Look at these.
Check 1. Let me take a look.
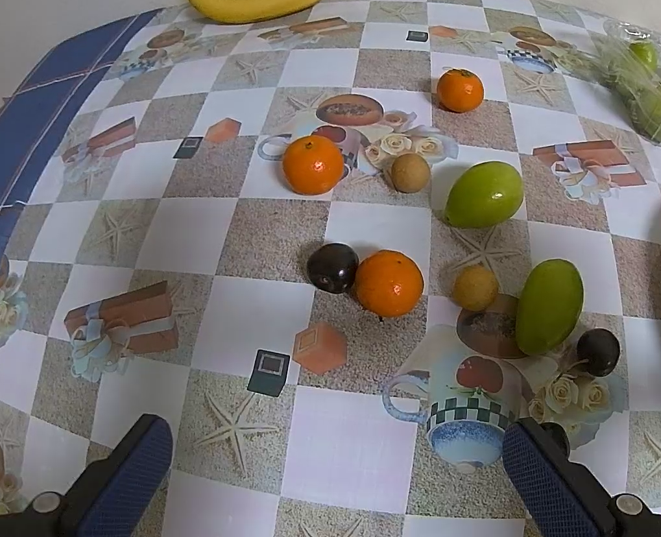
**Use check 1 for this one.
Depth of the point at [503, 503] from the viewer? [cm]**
16.6 centimeters

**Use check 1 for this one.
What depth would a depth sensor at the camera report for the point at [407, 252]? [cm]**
23.9 centimeters

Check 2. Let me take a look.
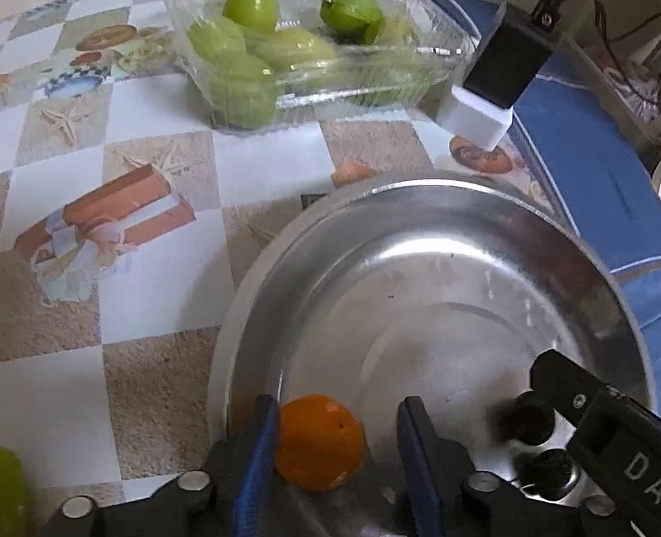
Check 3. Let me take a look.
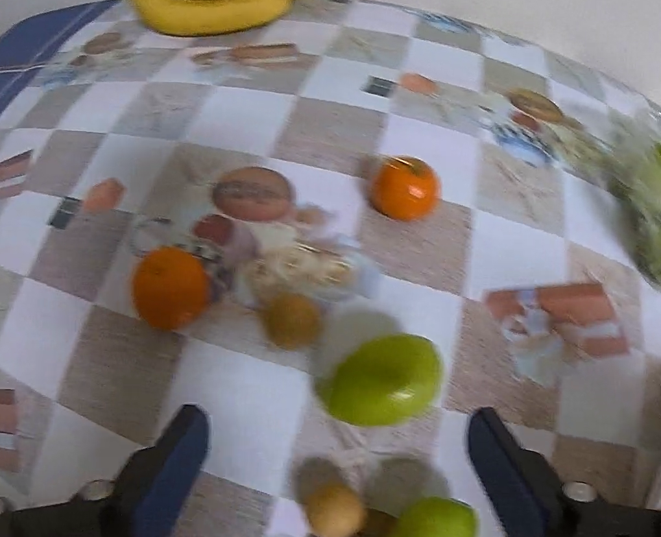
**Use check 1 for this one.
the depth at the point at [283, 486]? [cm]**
18.4 centimeters

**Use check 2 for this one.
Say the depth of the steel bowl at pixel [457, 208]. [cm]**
20.1 centimeters

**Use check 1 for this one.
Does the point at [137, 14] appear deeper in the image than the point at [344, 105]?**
yes

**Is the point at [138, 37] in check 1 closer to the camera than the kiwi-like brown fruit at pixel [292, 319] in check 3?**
no

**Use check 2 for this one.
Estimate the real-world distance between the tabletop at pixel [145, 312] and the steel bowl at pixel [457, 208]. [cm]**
16.2 centimeters

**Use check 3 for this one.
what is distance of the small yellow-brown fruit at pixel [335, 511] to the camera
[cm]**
14.0 centimeters

